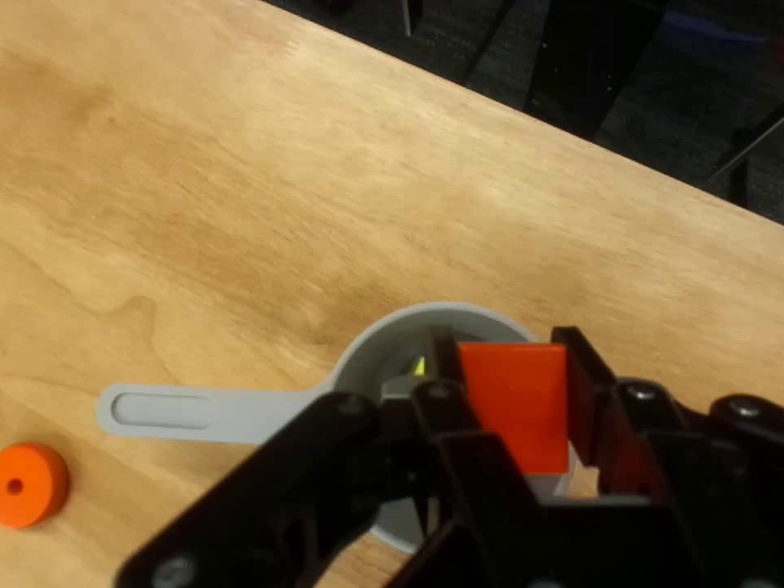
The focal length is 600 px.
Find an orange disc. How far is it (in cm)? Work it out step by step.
Pixel: (26, 472)
Edges: (24, 443), (24, 527)
Size in pixels = 527 - 443 = 84 px
True size ≈ 3.6 cm
Depth = focal length * true size / size in pixels = 600 * 3.6 / 84 = 25.7 cm
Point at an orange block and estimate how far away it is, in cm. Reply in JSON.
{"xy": [512, 370], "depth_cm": 15.1}
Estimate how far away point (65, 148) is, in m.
0.294
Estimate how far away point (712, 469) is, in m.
0.095
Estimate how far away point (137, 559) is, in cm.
8.3
